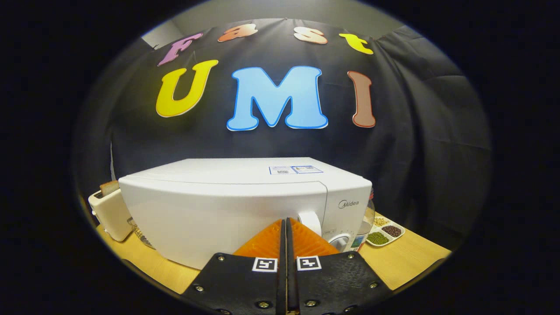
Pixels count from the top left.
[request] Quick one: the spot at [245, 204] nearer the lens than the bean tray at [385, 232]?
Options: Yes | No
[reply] Yes
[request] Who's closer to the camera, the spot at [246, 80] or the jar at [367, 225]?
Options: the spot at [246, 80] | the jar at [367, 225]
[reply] the jar at [367, 225]
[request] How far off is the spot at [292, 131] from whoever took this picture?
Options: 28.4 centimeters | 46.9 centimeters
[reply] 46.9 centimeters
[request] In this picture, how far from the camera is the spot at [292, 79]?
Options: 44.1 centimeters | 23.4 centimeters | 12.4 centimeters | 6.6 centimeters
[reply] 44.1 centimeters
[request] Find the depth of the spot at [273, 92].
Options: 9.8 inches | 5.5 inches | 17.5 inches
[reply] 17.5 inches
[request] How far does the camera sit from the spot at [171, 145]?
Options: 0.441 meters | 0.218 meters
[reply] 0.441 meters
